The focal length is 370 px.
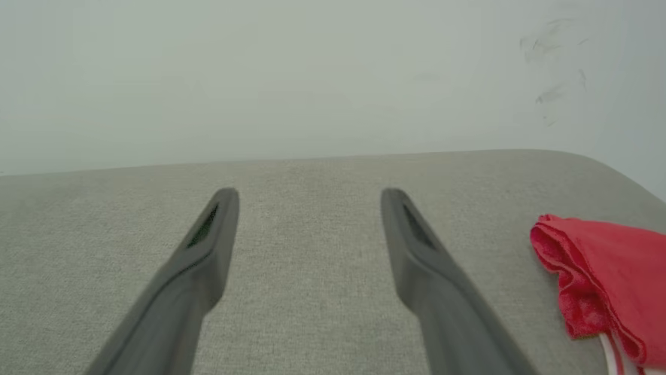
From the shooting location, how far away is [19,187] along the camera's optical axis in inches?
19.74

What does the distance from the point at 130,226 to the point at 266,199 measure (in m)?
0.144

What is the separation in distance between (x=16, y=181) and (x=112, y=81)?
0.799ft

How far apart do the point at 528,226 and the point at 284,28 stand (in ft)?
1.566

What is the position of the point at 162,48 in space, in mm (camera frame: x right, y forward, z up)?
(-304, 627, 249)

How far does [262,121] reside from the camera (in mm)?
682

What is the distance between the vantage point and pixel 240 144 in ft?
2.303

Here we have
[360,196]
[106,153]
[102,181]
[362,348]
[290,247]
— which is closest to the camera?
[362,348]

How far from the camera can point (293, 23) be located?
60.5 centimetres

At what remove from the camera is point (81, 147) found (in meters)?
0.721

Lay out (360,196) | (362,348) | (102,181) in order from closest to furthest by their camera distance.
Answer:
1. (362,348)
2. (360,196)
3. (102,181)

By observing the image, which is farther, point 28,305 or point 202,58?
point 202,58

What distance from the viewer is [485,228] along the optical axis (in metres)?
0.343

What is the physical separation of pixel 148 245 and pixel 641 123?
0.797 meters

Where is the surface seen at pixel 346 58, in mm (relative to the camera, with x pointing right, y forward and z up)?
(22, 629, 222)

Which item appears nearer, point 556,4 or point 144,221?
point 144,221

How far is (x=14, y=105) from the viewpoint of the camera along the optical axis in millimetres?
687

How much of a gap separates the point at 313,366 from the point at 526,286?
0.547ft

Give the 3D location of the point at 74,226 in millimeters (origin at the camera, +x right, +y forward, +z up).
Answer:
(-279, 374, -42)

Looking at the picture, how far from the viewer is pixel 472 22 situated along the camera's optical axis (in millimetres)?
598

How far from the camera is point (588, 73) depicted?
0.626 m

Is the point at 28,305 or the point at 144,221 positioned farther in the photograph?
the point at 144,221

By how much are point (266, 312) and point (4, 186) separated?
0.533 meters
